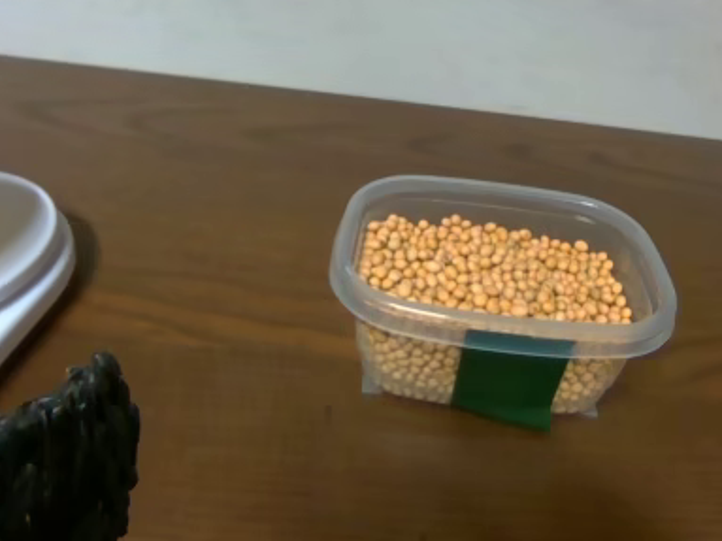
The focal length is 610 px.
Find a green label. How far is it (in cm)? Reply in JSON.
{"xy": [508, 381], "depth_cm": 27.4}
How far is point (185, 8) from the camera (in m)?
0.574
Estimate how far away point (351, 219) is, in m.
0.306
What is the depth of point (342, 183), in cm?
47.0
